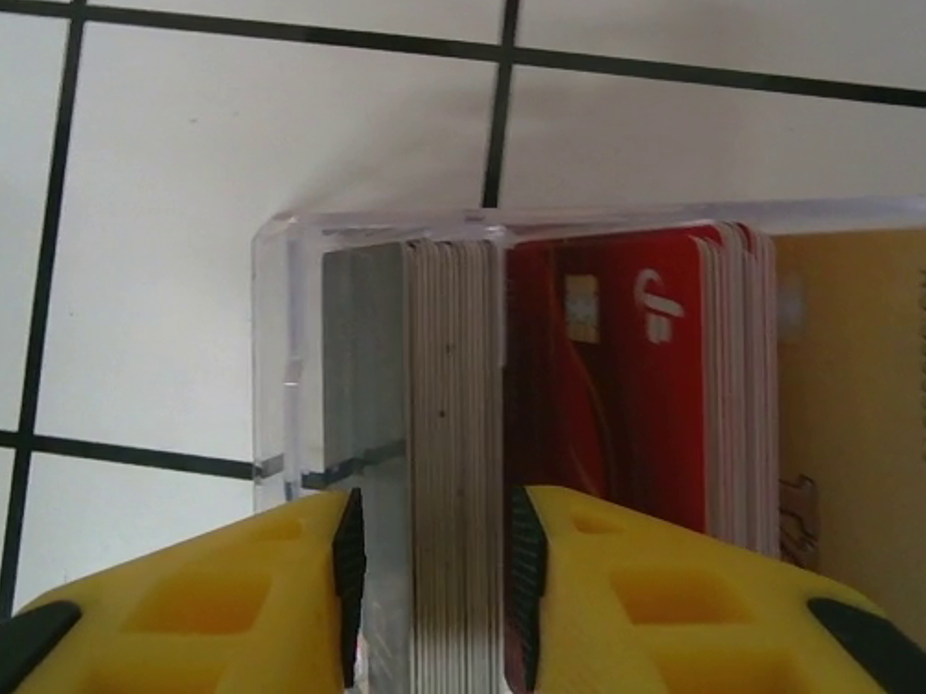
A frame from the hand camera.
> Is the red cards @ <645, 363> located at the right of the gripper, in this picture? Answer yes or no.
Yes.
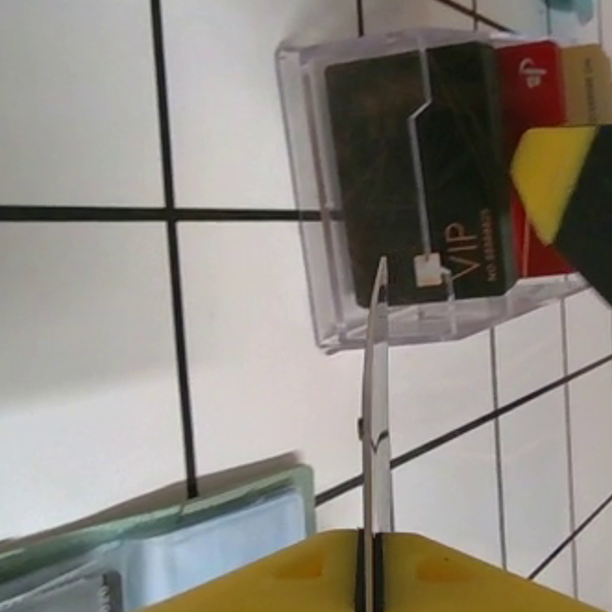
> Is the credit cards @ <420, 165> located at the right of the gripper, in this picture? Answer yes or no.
Yes.
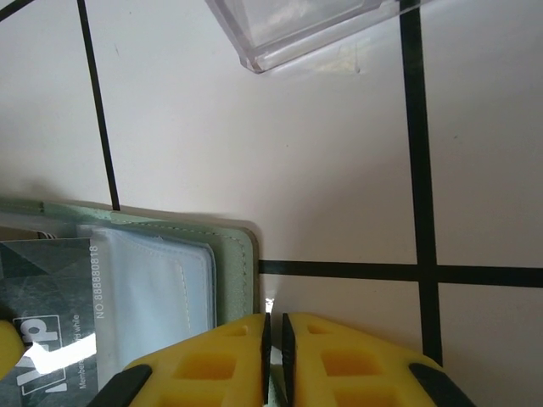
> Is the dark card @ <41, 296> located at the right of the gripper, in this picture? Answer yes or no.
No.
